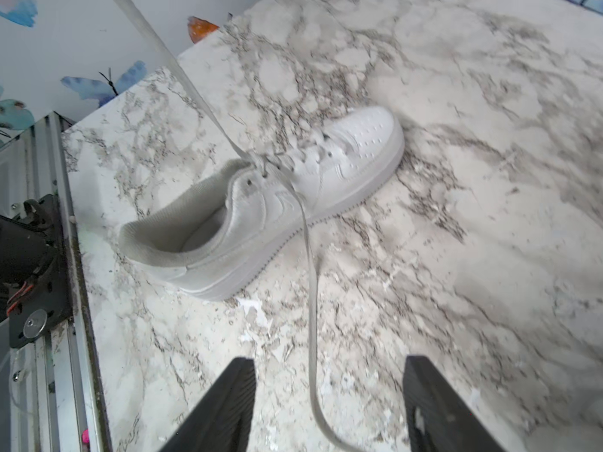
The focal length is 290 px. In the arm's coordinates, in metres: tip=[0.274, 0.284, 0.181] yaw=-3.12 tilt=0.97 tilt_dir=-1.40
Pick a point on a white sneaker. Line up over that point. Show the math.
White sneaker: at (238, 210)
Spot straight below the gripper: (365, 376)
Error right in the image ~ -0.089 m
Error up in the image ~ 0.110 m
Image right, in the arm's axes = (cos(yaw), sin(yaw)) = (cos(-3.12), sin(-3.12)) = (-1.000, -0.022)
Image up, in the arm's axes = (-sin(yaw), cos(yaw)) = (0.022, -1.000)
Move = error right * image right + error up * image up = -0.089 * (-1.000, -0.022) + 0.110 * (0.022, -1.000) = (0.091, -0.108) m
Goal = tip + move = (0.274, 0.284) + (0.091, -0.108) = (0.365, 0.176) m
Distance to move = sqrt(0.091**2 + (-0.108)**2) = 0.141 m
Lined up before the move (within 0.02 m)? 0.141 >= 0.02, so no
